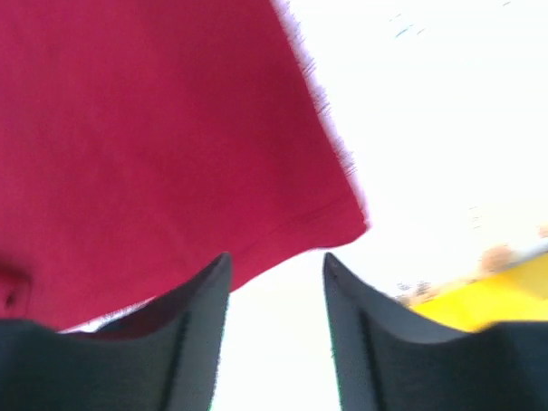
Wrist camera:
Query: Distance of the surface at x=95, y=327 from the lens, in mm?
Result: 262 millimetres.
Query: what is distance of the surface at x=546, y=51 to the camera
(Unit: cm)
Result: 20.3 centimetres.
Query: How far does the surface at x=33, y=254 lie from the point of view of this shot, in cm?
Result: 23.8 centimetres.
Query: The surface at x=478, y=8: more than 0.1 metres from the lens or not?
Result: Yes.
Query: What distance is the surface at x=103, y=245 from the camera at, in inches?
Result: 9.3 inches.
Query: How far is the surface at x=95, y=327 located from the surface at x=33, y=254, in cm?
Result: 6.9 centimetres.
